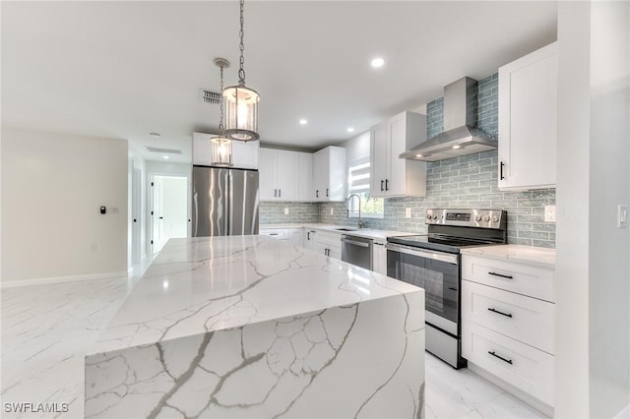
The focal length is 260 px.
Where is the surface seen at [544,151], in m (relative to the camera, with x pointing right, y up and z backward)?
(1.58, 0.40, -1.81)

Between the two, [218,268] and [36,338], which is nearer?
[218,268]

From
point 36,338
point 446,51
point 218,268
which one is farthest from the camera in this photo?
point 36,338

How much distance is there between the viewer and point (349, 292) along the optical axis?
833 millimetres

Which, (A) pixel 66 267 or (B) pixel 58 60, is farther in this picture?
(A) pixel 66 267

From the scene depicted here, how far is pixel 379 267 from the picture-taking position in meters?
2.76

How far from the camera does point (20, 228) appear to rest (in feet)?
13.4

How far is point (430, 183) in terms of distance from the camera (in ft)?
9.81

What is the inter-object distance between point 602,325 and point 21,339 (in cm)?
431

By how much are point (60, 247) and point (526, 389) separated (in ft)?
20.1

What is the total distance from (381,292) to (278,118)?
310cm

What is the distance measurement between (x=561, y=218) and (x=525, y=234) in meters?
0.92

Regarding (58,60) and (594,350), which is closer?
(594,350)

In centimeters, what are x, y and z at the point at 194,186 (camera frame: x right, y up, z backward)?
(-168, 32, -368)

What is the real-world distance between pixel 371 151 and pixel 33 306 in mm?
4647

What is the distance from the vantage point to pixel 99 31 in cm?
180

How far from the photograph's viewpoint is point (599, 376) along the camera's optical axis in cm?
131

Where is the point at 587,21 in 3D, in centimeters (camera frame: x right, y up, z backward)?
(131, 91, -127)

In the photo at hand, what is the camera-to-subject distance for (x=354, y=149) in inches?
169

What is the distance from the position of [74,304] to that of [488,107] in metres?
5.16

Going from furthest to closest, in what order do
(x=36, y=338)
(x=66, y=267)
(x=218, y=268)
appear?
(x=66, y=267) → (x=36, y=338) → (x=218, y=268)

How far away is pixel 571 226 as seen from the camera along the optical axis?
1.30 m

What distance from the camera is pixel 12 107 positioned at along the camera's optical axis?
3.15 m
